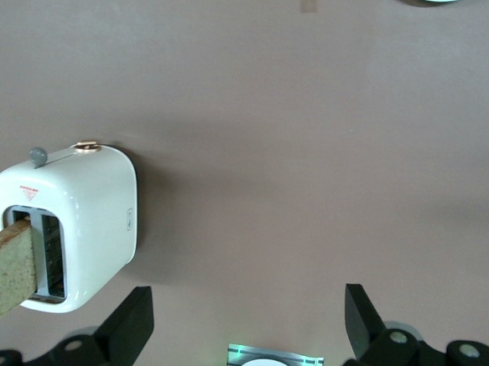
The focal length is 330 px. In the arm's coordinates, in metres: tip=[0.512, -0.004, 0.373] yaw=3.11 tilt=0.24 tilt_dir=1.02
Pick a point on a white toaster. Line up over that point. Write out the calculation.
White toaster: pixel (71, 228)
Spot straight below the gripper: (292, 138)
Gap right in the picture ≈ -0.285 m
Gap up in the picture ≈ -0.091 m
Picture right, in the arm's axes = (cos(yaw), sin(yaw)) = (cos(3.11), sin(3.11)) = (-1.000, 0.032)
Picture up, in the arm's axes = (-sin(yaw), cos(yaw)) = (-0.032, -1.000)
Move = gap right × picture right + gap up × picture up = -0.285 × (-1.000, 0.032) + (-0.091) × (-0.032, -1.000) = (0.288, 0.082) m
Goal = tip + move = (0.512, -0.004) + (0.288, 0.082) = (0.800, 0.078) m
Distance to move = √(0.288² + 0.082²) = 0.299 m
Lined up before the move (within 0.02 m)? 0.299 ≥ 0.02, so no
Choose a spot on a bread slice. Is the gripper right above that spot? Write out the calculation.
Bread slice: pixel (15, 265)
Spot straight below the gripper: (292, 138)
Gap right in the picture ≈ -0.351 m
Gap up in the picture ≈ -0.133 m
Picture right, in the arm's axes = (cos(yaw), sin(yaw)) = (cos(3.11), sin(3.11)) = (-1.000, 0.032)
Picture up, in the arm's axes = (-sin(yaw), cos(yaw)) = (-0.032, -1.000)
Move = gap right × picture right + gap up × picture up = -0.351 × (-1.000, 0.032) + (-0.133) × (-0.032, -1.000) = (0.355, 0.122) m
Goal = tip + move = (0.512, -0.004) + (0.355, 0.122) = (0.867, 0.118) m
Distance to move = √(0.355² + 0.122²) = 0.375 m
Lined up (within 0.02 m)? 0.375 ≥ 0.02, so no
